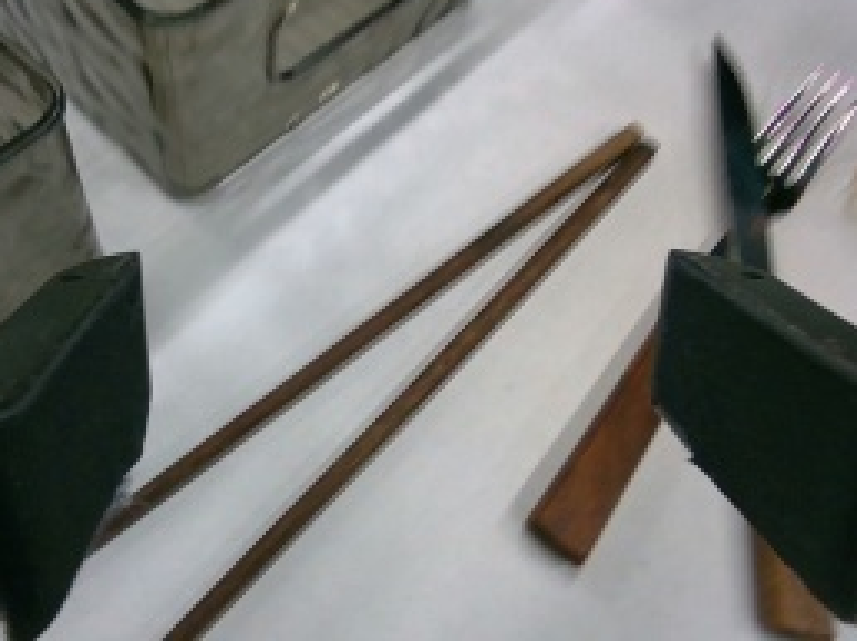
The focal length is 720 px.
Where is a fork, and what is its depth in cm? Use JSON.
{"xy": [798, 137], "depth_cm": 26.9}
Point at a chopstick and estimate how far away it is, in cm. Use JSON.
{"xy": [586, 214], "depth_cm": 23.8}
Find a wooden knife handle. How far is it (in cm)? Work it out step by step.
Location: (582, 496)
Opposite edges: (588, 432), (635, 463)
Size in the image = √((635 − 588)² + (463 − 432)²) = 56 px
Physical size ≈ 1.5 cm
Distance = focal length × physical size ÷ size in the image = 720 × 1.5 ÷ 56 = 19.3 cm
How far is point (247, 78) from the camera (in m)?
0.197
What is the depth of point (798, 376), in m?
0.073
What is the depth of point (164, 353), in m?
0.201
